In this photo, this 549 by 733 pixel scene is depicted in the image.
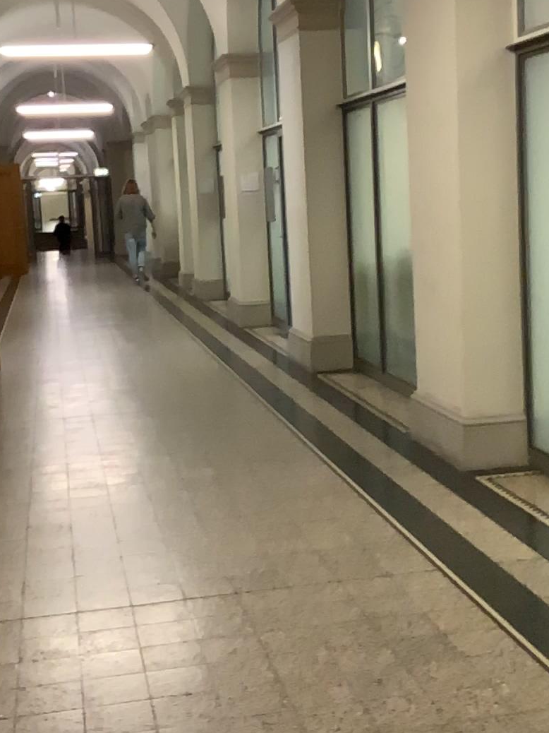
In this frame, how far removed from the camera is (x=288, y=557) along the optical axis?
465 cm

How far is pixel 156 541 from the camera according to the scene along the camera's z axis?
4.87 meters

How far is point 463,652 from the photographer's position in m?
3.67

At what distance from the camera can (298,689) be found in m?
3.46
